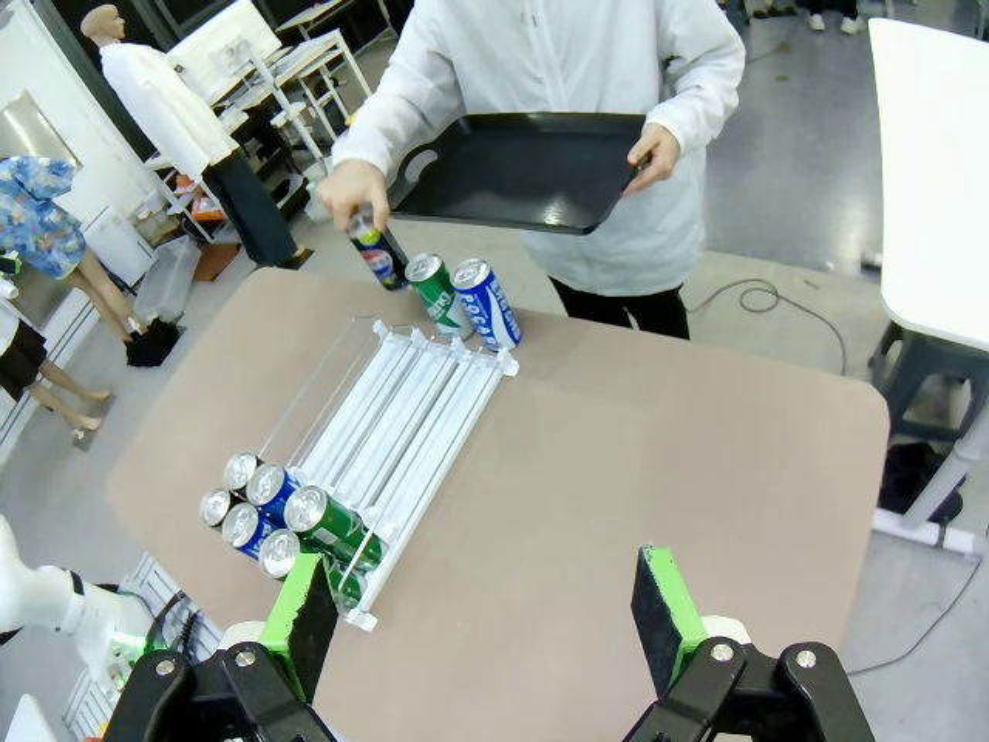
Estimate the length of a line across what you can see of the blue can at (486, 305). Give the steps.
Physical size ≈ 5.2 cm
Edges: (470, 314), (505, 296)
Size in pixels = sqrt((505 - 470)^2 + (314 - 296)^2) = 39 px
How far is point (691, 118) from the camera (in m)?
0.557
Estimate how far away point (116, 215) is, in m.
2.964
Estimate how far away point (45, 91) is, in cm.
255.6
